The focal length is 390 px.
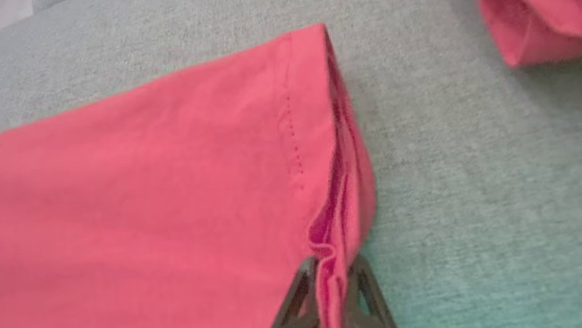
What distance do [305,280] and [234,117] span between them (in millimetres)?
63

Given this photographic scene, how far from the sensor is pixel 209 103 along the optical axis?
139mm

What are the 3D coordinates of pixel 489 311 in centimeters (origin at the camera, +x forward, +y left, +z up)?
(8.5, -4.8, -3.5)

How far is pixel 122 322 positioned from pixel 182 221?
33 millimetres

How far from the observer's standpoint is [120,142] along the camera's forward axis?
0.478ft

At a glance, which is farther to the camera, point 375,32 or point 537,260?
point 375,32

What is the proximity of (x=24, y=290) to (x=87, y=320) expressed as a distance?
0.091 feet

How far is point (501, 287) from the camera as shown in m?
0.087

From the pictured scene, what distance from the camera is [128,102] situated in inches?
6.01

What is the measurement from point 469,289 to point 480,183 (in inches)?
1.24

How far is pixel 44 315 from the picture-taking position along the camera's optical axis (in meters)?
0.114

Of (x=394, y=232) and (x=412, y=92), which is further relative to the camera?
(x=412, y=92)

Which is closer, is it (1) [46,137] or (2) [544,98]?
(2) [544,98]

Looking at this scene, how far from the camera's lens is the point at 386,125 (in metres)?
0.127

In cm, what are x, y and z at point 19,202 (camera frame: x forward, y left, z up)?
(14.4, 9.5, -1.4)

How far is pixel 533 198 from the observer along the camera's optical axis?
9.8 centimetres

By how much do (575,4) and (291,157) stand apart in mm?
81

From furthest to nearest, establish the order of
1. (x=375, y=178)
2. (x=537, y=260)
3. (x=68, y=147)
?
(x=68, y=147) → (x=375, y=178) → (x=537, y=260)

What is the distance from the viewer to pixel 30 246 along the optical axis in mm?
130

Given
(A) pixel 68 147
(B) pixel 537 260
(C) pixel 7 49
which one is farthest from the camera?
(C) pixel 7 49

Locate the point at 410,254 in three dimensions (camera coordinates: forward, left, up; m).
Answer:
(0.099, -0.032, -0.024)

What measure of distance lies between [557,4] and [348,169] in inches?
2.63

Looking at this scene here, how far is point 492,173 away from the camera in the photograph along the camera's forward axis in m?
0.106
